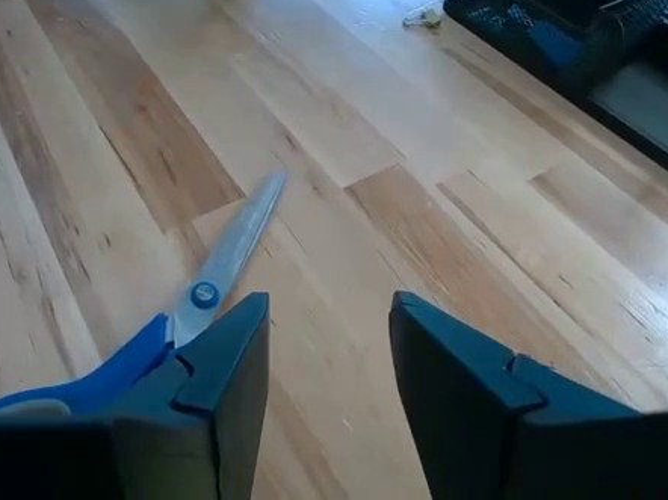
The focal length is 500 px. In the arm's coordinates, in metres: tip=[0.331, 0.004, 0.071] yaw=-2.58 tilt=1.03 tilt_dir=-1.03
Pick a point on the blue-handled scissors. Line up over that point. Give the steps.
Blue-handled scissors: pixel (198, 289)
Going straight down, the gripper lands at: (310, 428)
Error right in the picture ~ -0.044 m
Error up in the picture ~ 0.051 m
Picture right, in the arm's axes = (cos(yaw), sin(yaw)) = (cos(-2.58), sin(-2.58)) = (-0.846, -0.533)
Picture up, in the arm's axes = (-sin(yaw), cos(yaw)) = (0.533, -0.846)
Move = error right * picture right + error up * picture up = -0.044 * (-0.846, -0.533) + 0.051 * (0.533, -0.846) = (0.064, -0.020) m
Goal = tip + move = (0.331, 0.004) + (0.064, -0.020) = (0.395, -0.016) m
Length of the move = sqrt(0.064**2 + (-0.020)**2) = 0.067 m
Lined up before the move (within 0.02 m)? 0.067 >= 0.02, so no
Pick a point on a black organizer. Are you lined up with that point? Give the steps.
Black organizer: pixel (614, 49)
Going straight down, the gripper lands at: (310, 428)
Error right in the picture ~ 0.178 m
Error up in the picture ~ 0.204 m
Picture right, in the arm's axes = (cos(yaw), sin(yaw)) = (cos(-2.58), sin(-2.58)) = (-0.846, -0.533)
Picture up, in the arm's axes = (-sin(yaw), cos(yaw)) = (0.533, -0.846)
Move = error right * picture right + error up * picture up = 0.178 * (-0.846, -0.533) + 0.204 * (0.533, -0.846) = (-0.042, -0.267) m
Goal = tip + move = (0.331, 0.004) + (-0.042, -0.267) = (0.289, -0.263) m
Length of the move = sqrt((-0.042)**2 + (-0.267)**2) = 0.270 m
Lined up (within 0.02 m)? 0.270 >= 0.02, so no
